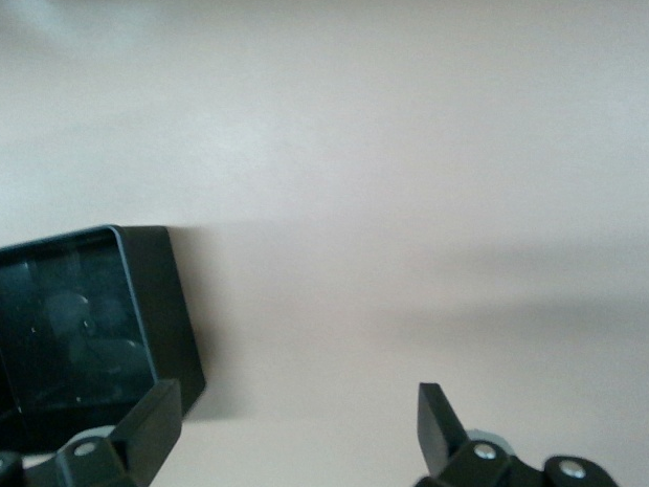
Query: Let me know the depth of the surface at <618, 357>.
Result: 427 mm
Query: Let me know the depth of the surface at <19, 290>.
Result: 535 mm
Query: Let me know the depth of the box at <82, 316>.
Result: 523 mm
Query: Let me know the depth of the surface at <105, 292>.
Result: 511 mm
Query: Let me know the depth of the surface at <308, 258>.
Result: 476 mm
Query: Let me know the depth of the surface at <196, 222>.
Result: 495 mm
